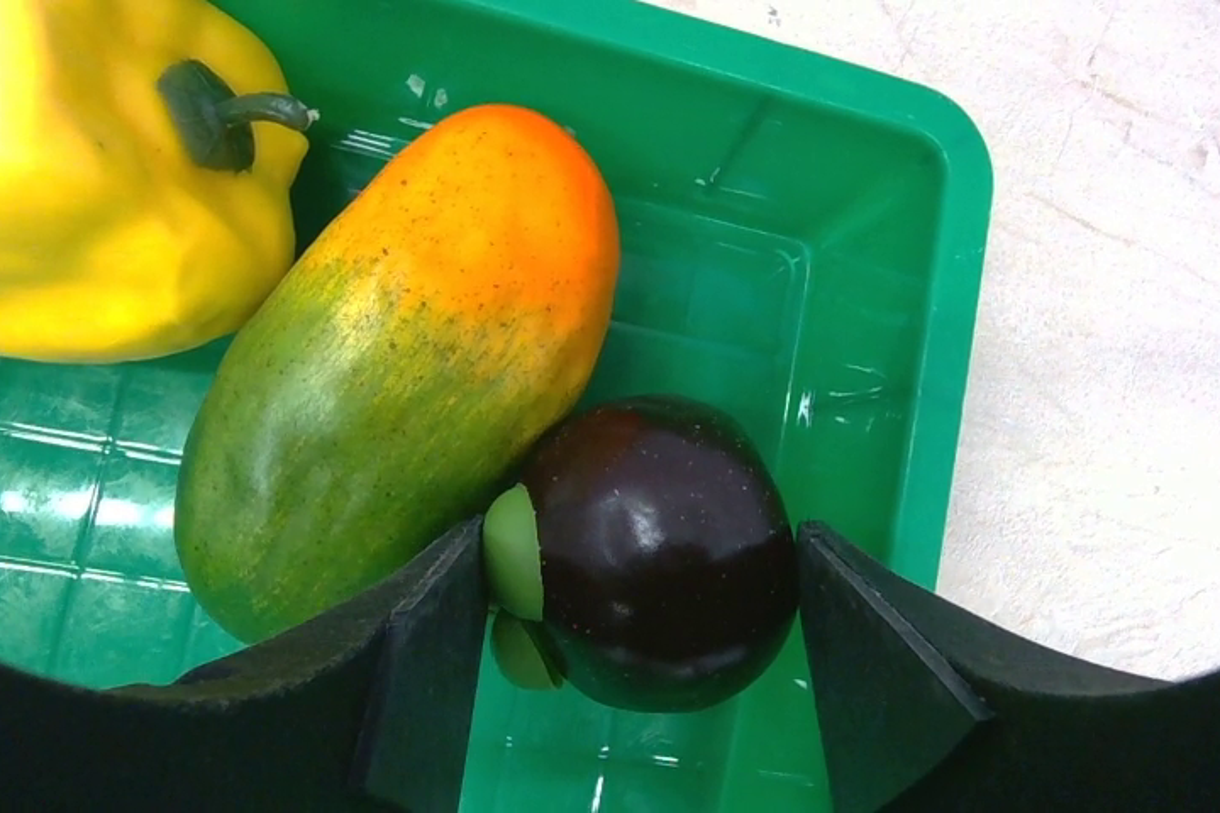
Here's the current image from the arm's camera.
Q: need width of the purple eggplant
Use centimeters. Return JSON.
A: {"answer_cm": 5.7}
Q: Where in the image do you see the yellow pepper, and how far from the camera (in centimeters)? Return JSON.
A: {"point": [78, 188], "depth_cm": 11.0}
